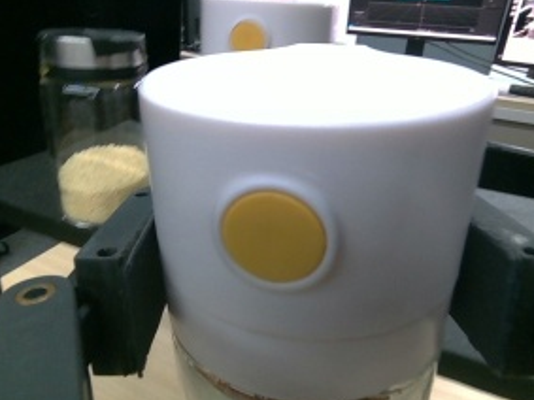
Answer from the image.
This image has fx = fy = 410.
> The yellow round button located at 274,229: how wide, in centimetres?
1.5 centimetres
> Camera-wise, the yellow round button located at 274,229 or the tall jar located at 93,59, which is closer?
the yellow round button
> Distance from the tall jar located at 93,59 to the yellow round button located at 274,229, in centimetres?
18.2 centimetres
